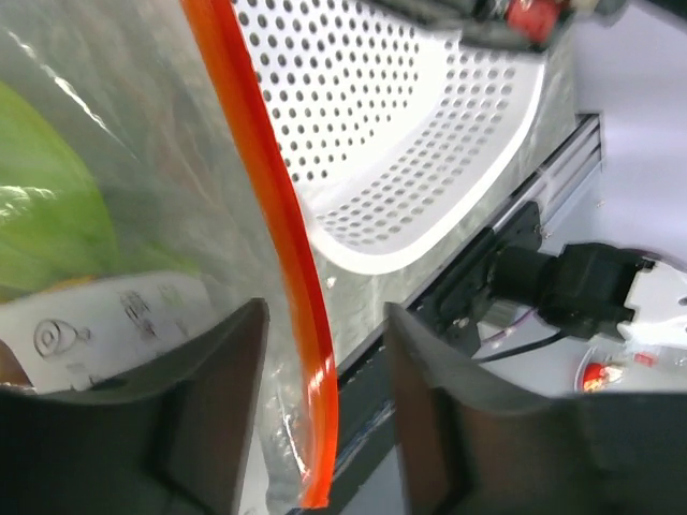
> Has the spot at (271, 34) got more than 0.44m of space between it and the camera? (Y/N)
N
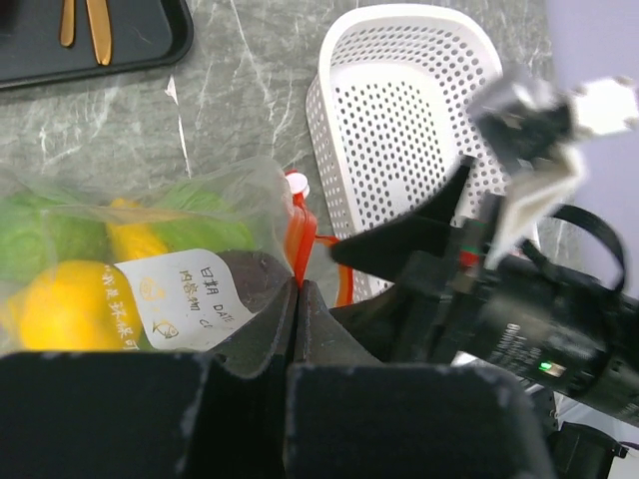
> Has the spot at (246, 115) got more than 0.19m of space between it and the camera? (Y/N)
Y
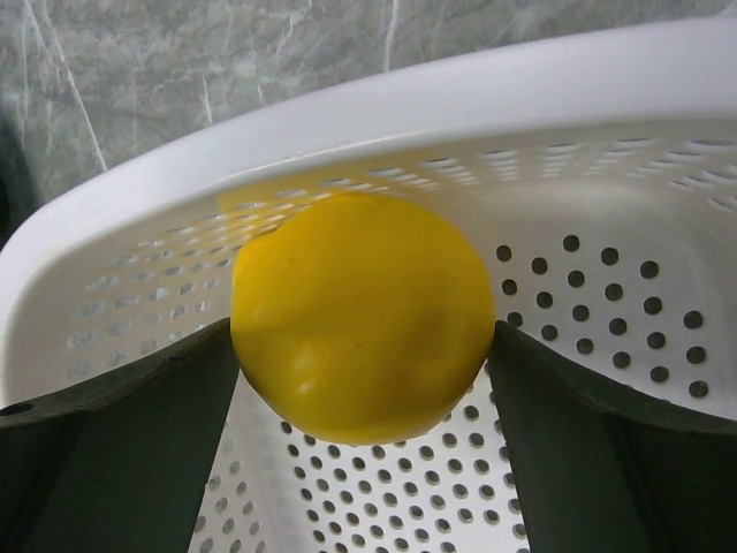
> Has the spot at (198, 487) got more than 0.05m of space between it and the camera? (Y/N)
Y
